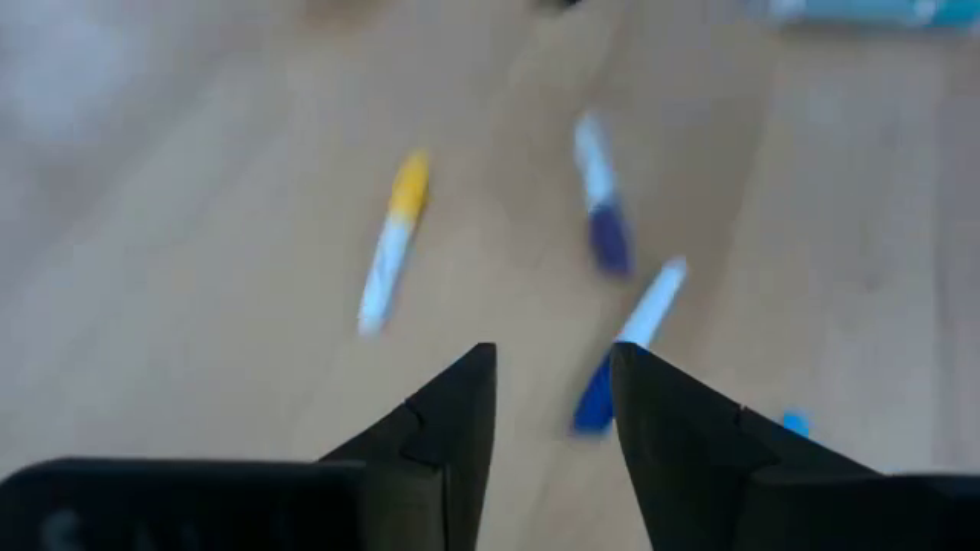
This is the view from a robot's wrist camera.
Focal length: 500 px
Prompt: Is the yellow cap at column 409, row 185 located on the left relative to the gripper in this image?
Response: Yep.

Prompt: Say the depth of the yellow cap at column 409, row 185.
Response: 22.5 cm.

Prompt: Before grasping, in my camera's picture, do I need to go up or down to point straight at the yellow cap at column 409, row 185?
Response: Up.

